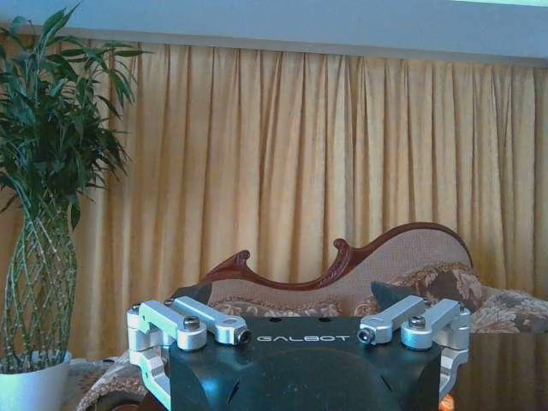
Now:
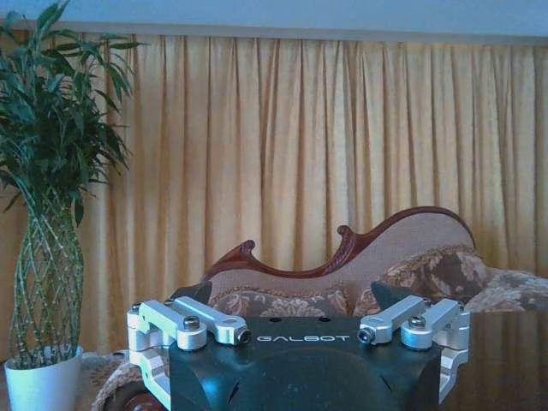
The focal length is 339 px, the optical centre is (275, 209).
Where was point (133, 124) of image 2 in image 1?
[134, 131]
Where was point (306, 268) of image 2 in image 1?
[301, 280]
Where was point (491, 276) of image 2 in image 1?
[487, 296]
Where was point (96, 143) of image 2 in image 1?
[95, 148]
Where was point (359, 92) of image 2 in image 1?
[360, 107]
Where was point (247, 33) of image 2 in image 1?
[250, 45]
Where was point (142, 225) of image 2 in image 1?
[138, 231]
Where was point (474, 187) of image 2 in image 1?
[473, 205]
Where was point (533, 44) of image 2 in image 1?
[533, 66]
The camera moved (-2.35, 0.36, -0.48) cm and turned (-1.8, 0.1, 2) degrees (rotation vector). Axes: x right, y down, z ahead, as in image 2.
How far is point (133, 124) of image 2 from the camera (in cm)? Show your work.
Same point in image 1: (134, 131)
Lens distortion: small
Without the rotation = (134, 131) rotated by (1.8, -0.1, -2) degrees = (129, 125)
Parallax in x = 129 − 133 = -4 px, too small to triangulate
Estimated depth ≈ 241.4 cm
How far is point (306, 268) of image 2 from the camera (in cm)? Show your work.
Same point in image 1: (301, 280)
Lens distortion: small
Without the rotation = (301, 280) rotated by (1.8, -0.1, -2) degrees = (303, 268)
Parallax in x = 303 − 306 = -3 px, too small to triangulate
Estimated depth ≈ 249.7 cm
